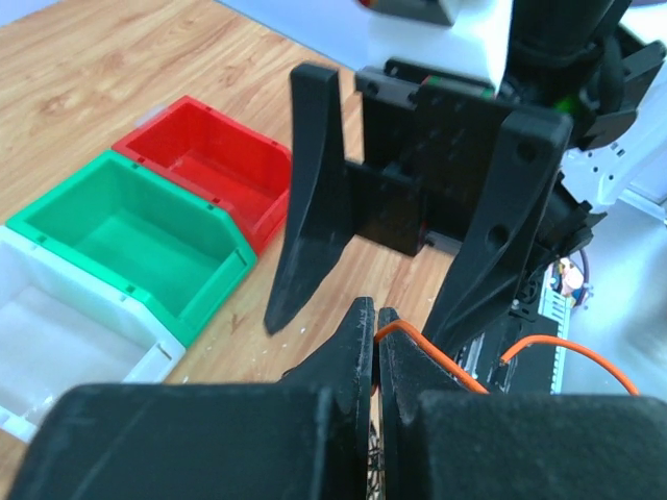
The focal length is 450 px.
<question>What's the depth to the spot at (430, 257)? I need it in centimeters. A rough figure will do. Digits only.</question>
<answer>59</answer>
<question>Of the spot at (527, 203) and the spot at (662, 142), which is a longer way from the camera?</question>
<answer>spot at (662, 142)</answer>
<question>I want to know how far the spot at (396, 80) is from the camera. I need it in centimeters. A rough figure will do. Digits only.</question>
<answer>19</answer>
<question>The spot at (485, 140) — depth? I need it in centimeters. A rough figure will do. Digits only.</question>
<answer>17</answer>
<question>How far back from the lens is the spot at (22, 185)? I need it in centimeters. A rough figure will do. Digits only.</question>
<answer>53</answer>
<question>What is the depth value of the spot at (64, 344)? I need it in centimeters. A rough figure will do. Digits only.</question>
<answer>44</answer>
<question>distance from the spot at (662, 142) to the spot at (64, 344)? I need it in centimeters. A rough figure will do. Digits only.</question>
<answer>61</answer>
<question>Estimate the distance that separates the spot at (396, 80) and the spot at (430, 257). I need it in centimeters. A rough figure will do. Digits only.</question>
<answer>42</answer>
